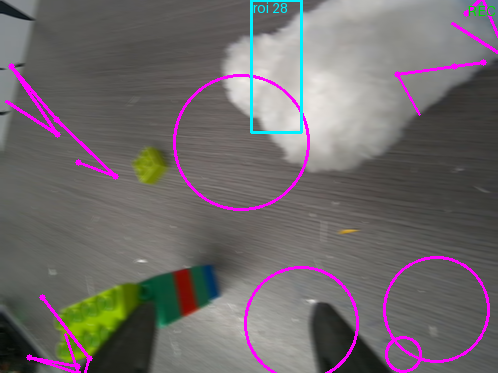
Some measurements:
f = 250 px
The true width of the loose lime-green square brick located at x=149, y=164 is 1.6 inches.
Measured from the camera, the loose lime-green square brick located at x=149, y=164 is 12.3 inches away.
